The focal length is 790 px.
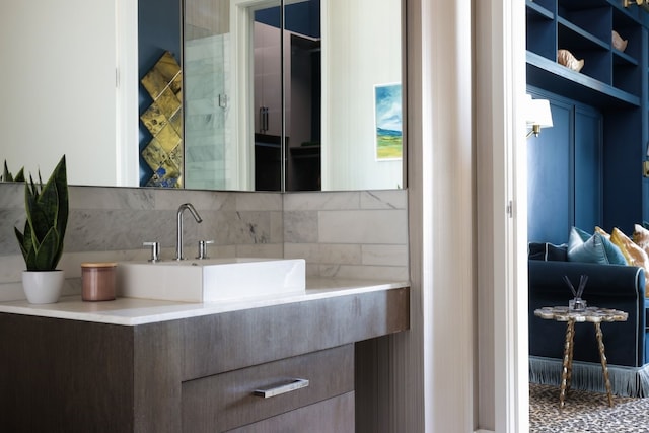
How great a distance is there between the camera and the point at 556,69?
17.4 ft

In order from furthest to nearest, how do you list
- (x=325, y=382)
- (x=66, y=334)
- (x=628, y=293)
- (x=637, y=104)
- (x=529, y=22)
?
1. (x=637, y=104)
2. (x=529, y=22)
3. (x=628, y=293)
4. (x=325, y=382)
5. (x=66, y=334)

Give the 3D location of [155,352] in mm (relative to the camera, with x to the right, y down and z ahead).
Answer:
(-369, 297, 1720)

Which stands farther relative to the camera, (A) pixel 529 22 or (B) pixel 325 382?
(A) pixel 529 22

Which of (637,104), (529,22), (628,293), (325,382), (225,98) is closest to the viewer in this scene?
(325,382)

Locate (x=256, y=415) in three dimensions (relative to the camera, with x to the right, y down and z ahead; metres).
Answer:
(-0.18, 0.52, 2.05)

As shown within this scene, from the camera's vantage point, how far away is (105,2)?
2.29 meters

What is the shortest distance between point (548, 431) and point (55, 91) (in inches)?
104

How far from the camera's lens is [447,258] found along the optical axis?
2.80 meters

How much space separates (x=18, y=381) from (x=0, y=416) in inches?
5.2

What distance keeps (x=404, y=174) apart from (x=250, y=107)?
0.63 m

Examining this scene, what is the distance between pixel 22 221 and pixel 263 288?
667mm

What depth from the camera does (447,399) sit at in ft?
9.14

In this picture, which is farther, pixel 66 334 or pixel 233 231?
pixel 233 231

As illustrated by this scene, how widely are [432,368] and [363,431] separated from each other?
0.35 metres

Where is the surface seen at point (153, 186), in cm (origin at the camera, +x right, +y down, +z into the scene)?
(-54, -10, 246)

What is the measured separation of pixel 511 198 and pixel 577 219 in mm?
3834

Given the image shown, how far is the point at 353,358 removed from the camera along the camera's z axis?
2451mm

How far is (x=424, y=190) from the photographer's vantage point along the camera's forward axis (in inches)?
106

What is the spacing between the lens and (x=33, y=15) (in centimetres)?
210

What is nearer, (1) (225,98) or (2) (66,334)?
(2) (66,334)

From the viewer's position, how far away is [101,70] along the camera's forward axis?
2262 millimetres

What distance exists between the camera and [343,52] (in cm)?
291
